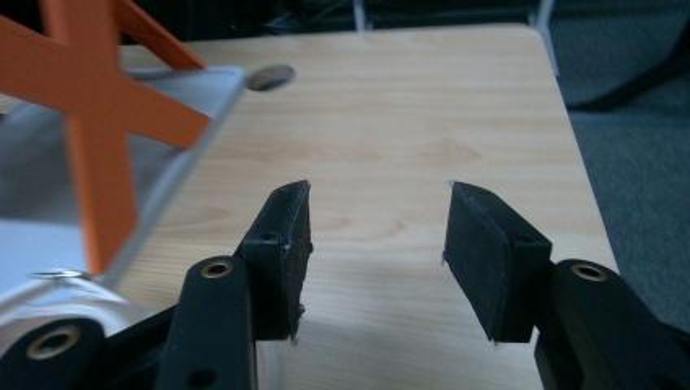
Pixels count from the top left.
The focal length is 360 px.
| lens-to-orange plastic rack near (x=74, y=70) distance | 17.8 cm. |
